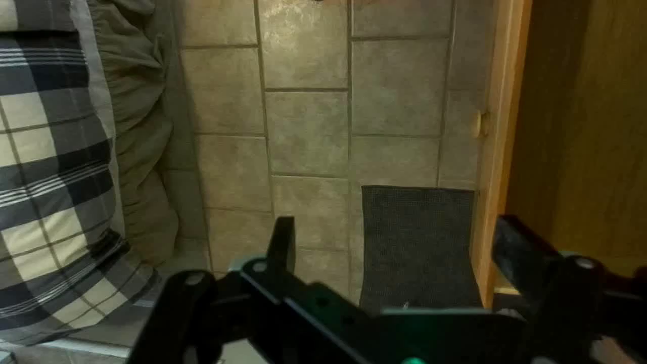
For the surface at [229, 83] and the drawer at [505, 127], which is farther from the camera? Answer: surface at [229, 83]
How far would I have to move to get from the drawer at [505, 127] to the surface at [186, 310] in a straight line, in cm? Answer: 45.6
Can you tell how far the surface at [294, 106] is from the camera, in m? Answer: 1.368
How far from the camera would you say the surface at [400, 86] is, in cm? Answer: 123.8
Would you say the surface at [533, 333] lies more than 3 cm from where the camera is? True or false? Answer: True
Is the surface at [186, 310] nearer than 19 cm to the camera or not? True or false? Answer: True
